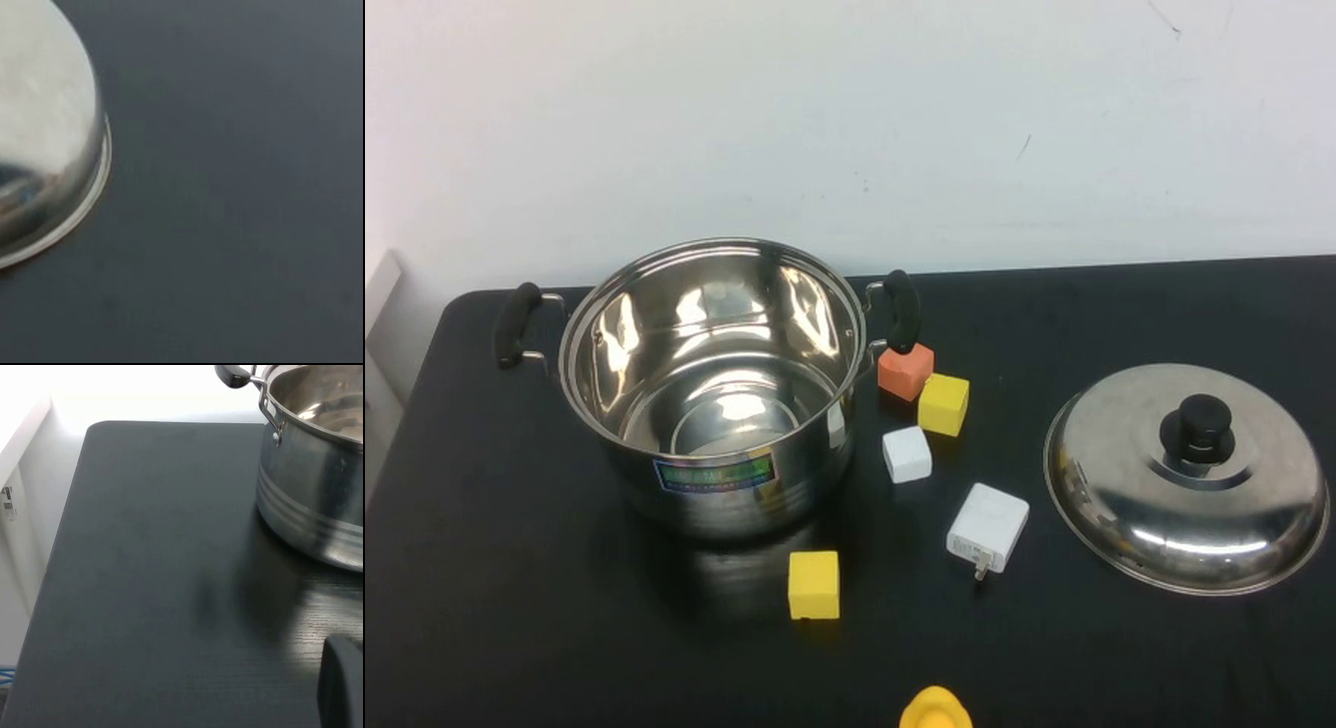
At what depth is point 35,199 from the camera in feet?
0.993

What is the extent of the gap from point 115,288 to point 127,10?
0.514ft

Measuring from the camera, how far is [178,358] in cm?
28.8

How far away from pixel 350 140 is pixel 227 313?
12.7 cm

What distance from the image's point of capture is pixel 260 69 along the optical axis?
1.382 ft

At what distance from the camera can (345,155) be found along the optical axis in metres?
0.400

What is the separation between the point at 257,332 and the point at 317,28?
200 millimetres

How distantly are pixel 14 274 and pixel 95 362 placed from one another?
1.39 inches

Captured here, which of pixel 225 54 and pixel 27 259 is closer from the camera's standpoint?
pixel 27 259

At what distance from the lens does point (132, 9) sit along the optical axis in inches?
16.37

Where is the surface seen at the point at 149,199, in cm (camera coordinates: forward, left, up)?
(33.1, 1.1, -0.6)

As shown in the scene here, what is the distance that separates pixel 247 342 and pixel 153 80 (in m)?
0.121

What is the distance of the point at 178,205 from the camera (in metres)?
0.335

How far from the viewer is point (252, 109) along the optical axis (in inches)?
15.63

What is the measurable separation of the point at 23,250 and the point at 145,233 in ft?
0.141

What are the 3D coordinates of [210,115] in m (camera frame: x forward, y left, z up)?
(0.381, -0.011, 0.025)

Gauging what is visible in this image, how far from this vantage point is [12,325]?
0.270m

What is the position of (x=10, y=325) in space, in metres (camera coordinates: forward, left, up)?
(0.270, 0.046, -0.039)

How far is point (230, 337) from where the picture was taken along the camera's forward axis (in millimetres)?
303
